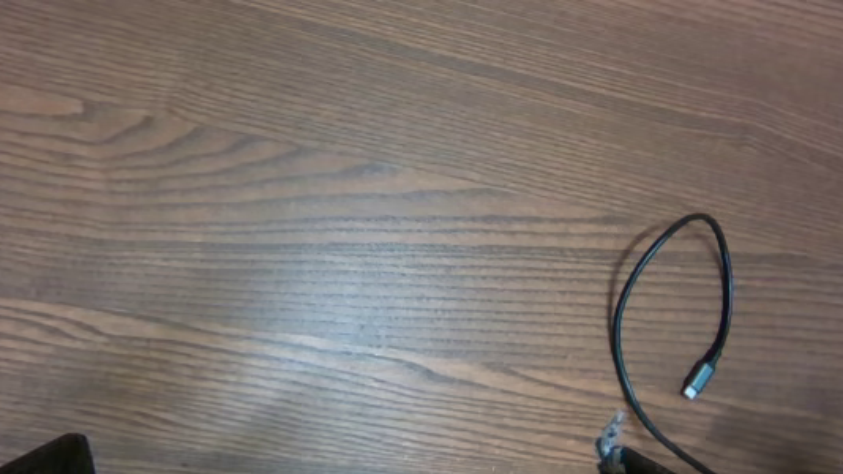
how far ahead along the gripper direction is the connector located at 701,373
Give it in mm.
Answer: Looks like 226 mm.
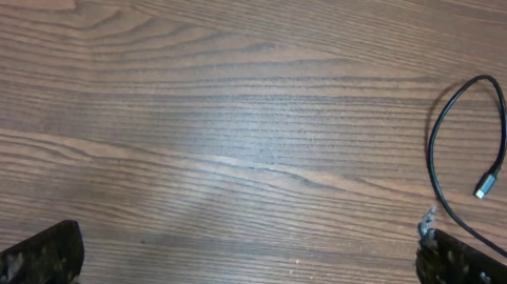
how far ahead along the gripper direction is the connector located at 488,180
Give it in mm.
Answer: Looks like 227 mm.
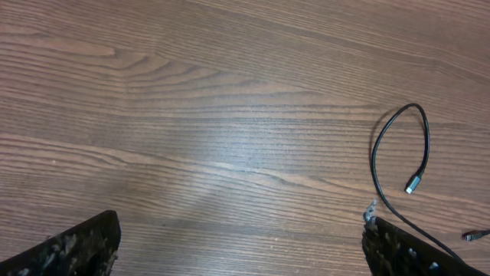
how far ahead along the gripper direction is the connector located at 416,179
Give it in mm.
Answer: Looks like 228 mm.
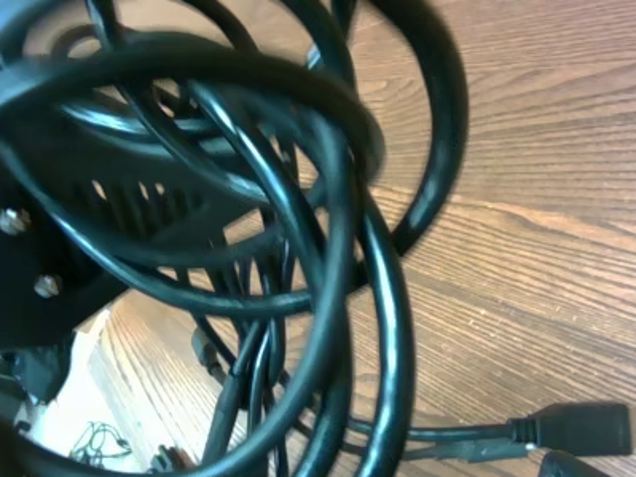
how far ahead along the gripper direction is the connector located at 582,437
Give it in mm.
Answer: Looks like 156 mm.
